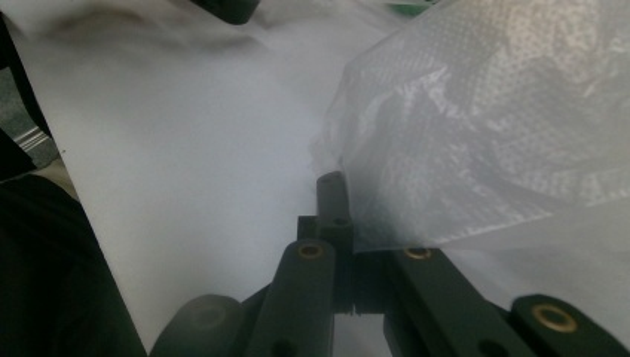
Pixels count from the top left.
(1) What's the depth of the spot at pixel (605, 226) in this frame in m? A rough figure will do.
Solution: 0.12 m
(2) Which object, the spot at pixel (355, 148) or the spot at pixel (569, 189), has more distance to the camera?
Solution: the spot at pixel (355, 148)
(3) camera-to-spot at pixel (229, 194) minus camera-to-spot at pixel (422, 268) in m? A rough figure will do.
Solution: 0.09 m
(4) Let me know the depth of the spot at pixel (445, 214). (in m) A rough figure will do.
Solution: 0.08 m
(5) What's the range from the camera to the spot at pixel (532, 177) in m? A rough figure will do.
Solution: 0.07 m
